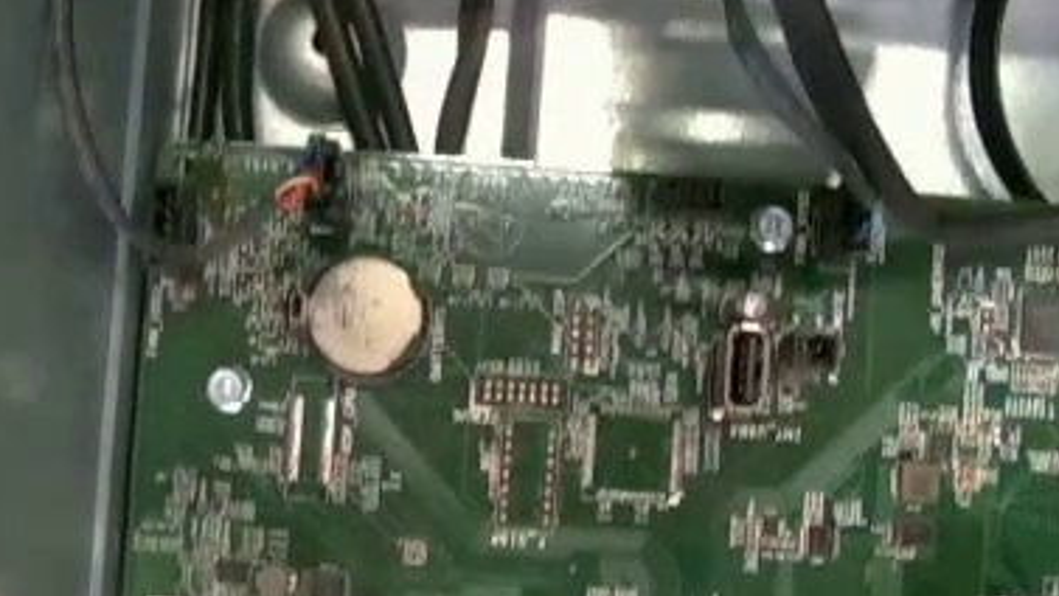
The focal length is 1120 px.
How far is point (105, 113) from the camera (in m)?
0.181
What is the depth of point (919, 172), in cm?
21.4
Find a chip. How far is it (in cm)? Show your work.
Pixel: (1049, 307)
Edge pixels: (1051, 288), (1051, 358)
Apparent size = 358 − 288 = 70 px
Actual size ≈ 1.3 cm
Depth = focal length × actual size / apparent size = 1120 × 1.3 / 70 = 20.8 cm
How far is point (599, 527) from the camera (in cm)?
19.8
